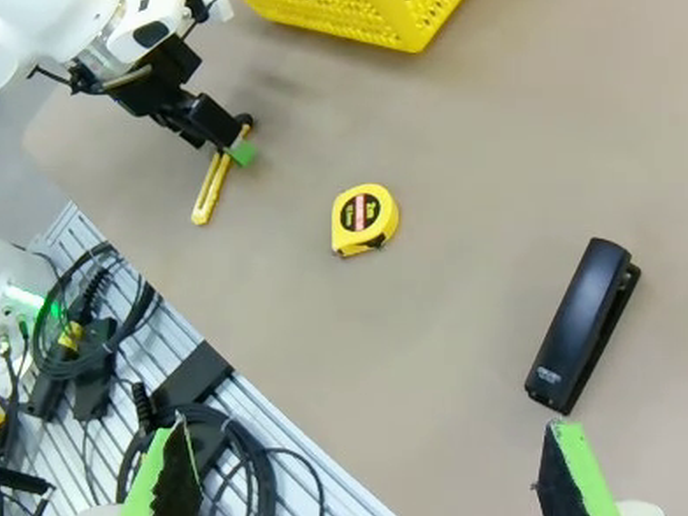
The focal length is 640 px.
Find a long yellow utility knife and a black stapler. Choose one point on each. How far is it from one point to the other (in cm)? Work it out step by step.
Long yellow utility knife: pixel (215, 188), depth ≈ 67.8 cm
Black stapler: pixel (583, 323), depth ≈ 38.9 cm
Gap in the image plane ≈ 32.0 cm
Depth gap = 67.8 − 38.9 = 28.9 cm
Distance = √(gap in the image plane² + depth gap²) = √(32.0² + 28.9²) = 43.1 cm
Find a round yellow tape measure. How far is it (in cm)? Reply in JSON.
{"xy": [360, 220], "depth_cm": 54.5}
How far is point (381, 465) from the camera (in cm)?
45.1
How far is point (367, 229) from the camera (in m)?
0.54
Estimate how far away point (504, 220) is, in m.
0.50
